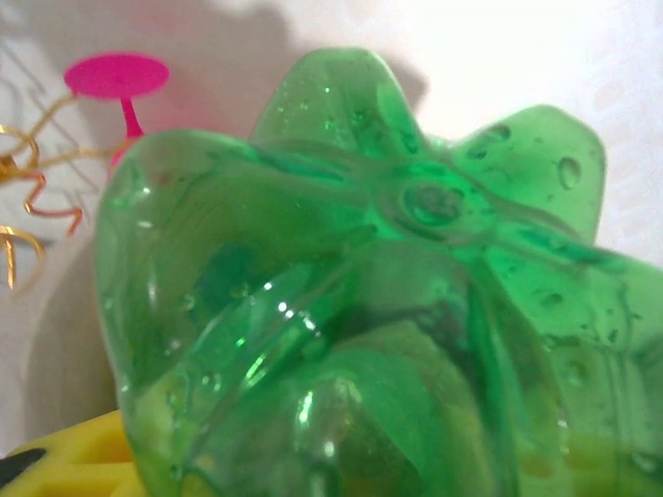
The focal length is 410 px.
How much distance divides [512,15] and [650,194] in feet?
0.831

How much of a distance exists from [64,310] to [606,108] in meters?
0.435

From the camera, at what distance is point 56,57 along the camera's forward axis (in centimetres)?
37.1

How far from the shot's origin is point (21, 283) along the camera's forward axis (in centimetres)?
18.7

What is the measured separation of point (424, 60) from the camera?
1.119 ft

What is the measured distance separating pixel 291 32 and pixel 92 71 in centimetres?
15.9

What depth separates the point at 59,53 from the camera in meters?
0.367

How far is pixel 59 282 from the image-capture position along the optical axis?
198 mm

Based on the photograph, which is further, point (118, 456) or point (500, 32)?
point (500, 32)

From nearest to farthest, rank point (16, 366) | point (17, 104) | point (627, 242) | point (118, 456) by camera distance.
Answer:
point (118, 456)
point (16, 366)
point (17, 104)
point (627, 242)

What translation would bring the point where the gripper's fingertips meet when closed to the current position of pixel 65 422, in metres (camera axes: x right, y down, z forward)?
(-0.126, 0.045, 0.098)

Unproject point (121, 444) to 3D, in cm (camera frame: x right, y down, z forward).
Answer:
(-3.7, 3.4, 7.2)

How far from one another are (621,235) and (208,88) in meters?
0.477

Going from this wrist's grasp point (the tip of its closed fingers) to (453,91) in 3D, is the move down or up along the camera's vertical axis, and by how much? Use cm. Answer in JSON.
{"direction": "up", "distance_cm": 17.8}

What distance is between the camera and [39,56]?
0.372 meters

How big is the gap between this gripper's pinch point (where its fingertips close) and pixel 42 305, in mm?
165

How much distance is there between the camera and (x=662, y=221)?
44.3cm

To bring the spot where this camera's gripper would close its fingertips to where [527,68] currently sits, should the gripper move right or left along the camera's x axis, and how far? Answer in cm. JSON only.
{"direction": "right", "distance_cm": 16.4}

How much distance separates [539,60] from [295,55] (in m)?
0.203

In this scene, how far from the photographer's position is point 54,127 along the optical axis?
1.421 feet

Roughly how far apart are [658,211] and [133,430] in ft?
1.757

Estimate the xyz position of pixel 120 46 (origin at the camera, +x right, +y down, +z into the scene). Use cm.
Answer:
(-18.6, -18.2, 35.7)

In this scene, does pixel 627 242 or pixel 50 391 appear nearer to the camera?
pixel 50 391

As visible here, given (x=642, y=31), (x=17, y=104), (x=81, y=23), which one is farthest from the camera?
(x=17, y=104)

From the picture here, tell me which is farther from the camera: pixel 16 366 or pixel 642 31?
pixel 642 31

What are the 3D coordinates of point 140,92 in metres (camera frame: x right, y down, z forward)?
(-0.145, -0.121, 0.308)

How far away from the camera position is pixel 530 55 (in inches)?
12.97
